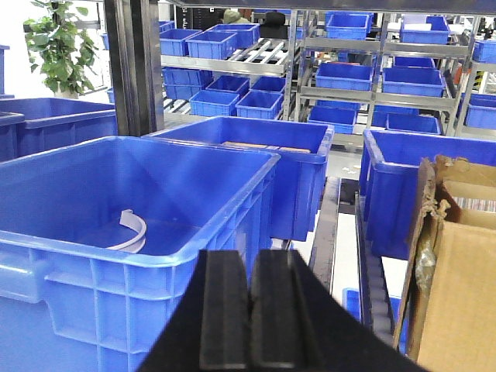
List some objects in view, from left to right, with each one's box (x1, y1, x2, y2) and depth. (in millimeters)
large blue plastic bin: [0, 137, 279, 372], 291 mm
large blue plastic bin: [0, 98, 117, 156], 799 mm
large blue plastic bin: [0, 112, 25, 162], 700 mm
large blue plastic bin: [150, 117, 333, 241], 1025 mm
large blue plastic bin: [360, 130, 496, 260], 955 mm
cardboard box: [394, 157, 496, 372], 332 mm

